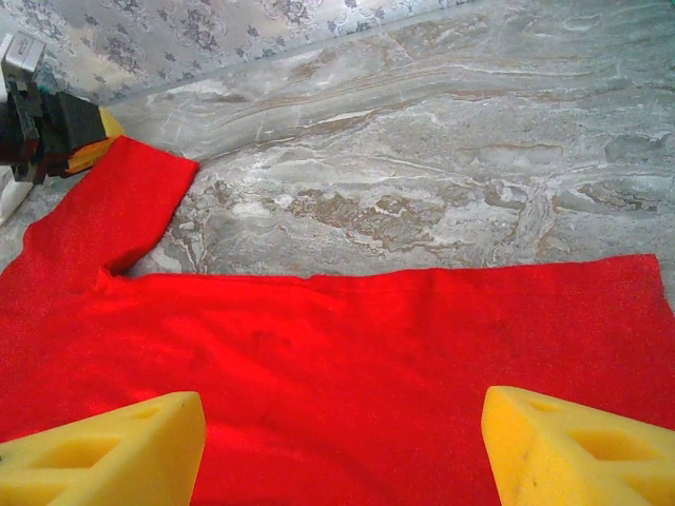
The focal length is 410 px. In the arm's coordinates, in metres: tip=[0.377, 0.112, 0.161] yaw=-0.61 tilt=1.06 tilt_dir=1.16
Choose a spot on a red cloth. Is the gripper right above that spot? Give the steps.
Red cloth: pixel (341, 385)
Going straight down, the gripper lands at: (438, 469)
Error right in the image ≈ -0.049 m
Error up in the image ≈ 0.047 m
Image right, in the arm's axes = (cos(yaw), sin(yaw)) = (cos(-0.61), sin(-0.61)) = (0.820, -0.573)
Image up, in the arm's axes = (-sin(yaw), cos(yaw)) = (0.573, 0.820)
Move = error right × image right + error up × image up = -0.049 × (0.820, -0.573) + 0.047 × (0.573, 0.820) = (-0.013, 0.067) m
Goal = tip + move = (0.377, 0.112) + (-0.013, 0.067) = (0.364, 0.179) m
Distance to move = √((-0.013)² + 0.067²) = 0.068 m
Lined up (within 0.02 m)? 0.068 ≥ 0.02, so no
